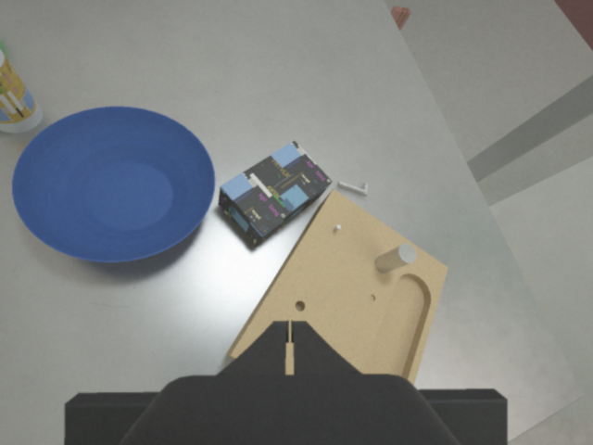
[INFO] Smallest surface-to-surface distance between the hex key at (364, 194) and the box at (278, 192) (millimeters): 35 mm
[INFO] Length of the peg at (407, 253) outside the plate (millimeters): 46 mm
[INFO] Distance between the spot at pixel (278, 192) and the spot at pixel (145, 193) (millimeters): 149 mm
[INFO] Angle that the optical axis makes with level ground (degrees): 62 deg
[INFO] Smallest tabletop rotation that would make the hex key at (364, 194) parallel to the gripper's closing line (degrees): 12 deg
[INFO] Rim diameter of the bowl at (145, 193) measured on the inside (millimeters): 171 mm
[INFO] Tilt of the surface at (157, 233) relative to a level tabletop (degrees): 38 deg
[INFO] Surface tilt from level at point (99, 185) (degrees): 0 deg
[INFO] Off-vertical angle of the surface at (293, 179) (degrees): 90 deg
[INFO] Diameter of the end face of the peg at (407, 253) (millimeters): 20 mm
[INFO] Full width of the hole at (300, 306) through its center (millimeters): 10 mm
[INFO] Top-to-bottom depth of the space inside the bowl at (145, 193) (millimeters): 41 mm
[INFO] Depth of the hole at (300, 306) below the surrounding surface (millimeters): 11 mm
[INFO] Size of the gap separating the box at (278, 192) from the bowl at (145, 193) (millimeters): 6 mm
